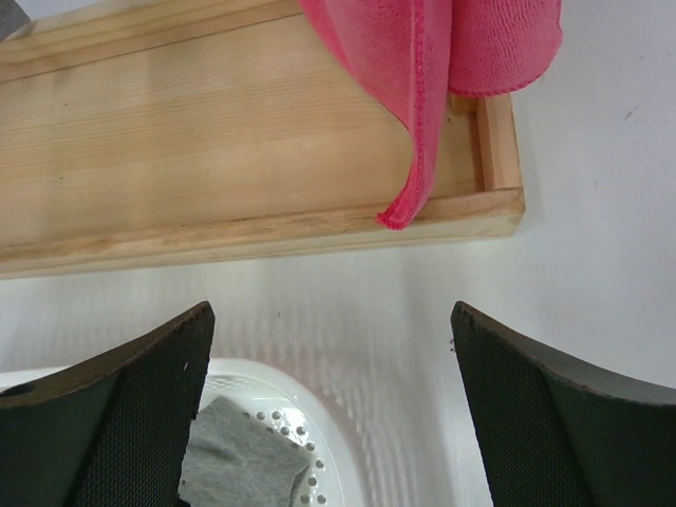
<question>The red towel at (412, 52): which way does the grey sock at (238, 465) have to move to get there, right or left?</question>
<answer>Right</answer>
<question>With respect to the image's vertical axis, is the grey sock at (238, 465) displaced down or up from the red towel at (412, 52)?</question>
<answer>Down</answer>
<question>To reach the red towel at (412, 52), which is stationary, would the grey sock at (238, 465) move closer to the camera or farther from the camera?</question>
<answer>Closer</answer>
